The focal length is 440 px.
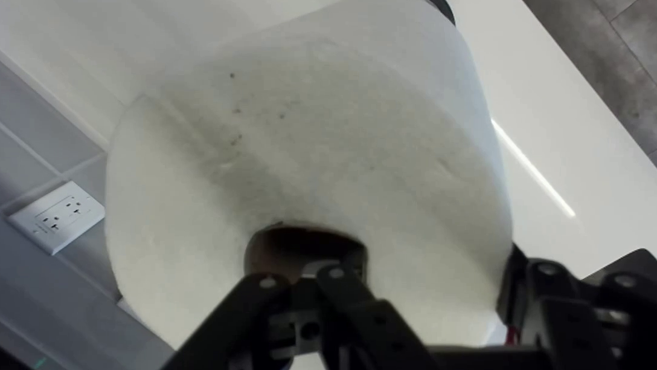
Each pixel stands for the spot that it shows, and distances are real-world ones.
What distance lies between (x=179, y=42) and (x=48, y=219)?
0.34 m

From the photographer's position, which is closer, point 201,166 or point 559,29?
point 201,166

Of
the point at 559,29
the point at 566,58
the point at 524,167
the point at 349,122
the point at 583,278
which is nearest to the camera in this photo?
the point at 349,122

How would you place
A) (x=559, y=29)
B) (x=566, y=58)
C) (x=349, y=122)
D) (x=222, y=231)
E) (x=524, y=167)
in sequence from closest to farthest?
(x=349, y=122)
(x=222, y=231)
(x=566, y=58)
(x=524, y=167)
(x=559, y=29)

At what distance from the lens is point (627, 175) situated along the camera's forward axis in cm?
69.8

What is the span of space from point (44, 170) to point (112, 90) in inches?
8.33

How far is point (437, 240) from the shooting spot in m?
0.14

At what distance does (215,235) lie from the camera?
0.16 meters

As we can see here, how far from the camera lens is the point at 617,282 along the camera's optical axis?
4.62 inches

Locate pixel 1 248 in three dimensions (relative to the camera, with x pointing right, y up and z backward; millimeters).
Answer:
(-378, -73, -524)

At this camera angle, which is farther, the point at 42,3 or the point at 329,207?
the point at 42,3

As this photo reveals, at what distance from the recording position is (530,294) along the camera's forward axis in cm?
12.4

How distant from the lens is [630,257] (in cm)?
76.0

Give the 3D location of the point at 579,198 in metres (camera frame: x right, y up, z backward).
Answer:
(0.420, -0.023, -0.729)

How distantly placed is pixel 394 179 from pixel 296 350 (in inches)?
2.30

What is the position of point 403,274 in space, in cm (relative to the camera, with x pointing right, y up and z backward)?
(2.6, -3.1, -15.1)

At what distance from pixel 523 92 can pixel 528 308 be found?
0.62 m

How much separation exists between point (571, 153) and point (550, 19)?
92.8 centimetres

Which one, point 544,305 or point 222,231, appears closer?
point 544,305

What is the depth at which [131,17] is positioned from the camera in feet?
2.43

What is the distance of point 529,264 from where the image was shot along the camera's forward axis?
13.1cm

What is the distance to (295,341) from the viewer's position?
0.381 feet

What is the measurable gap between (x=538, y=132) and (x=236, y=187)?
65.9 centimetres
